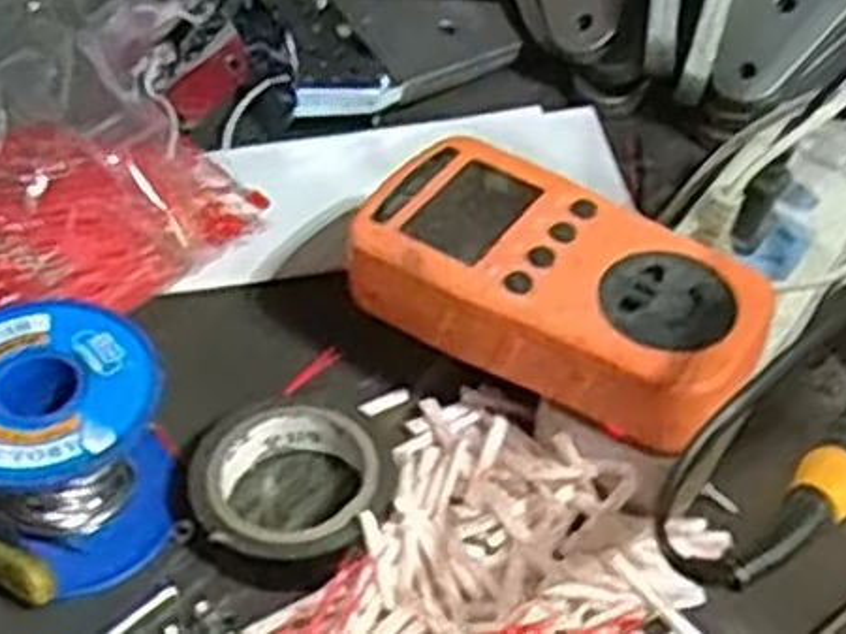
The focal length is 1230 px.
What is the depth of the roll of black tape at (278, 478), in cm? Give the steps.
Edges: (185, 478), (396, 478)
True size ≈ 6.5 cm
Apparent size = 396 - 185 = 211 px
Depth = focal length * true size / apparent size = 1230 * 6.5 / 211 = 37.9 cm
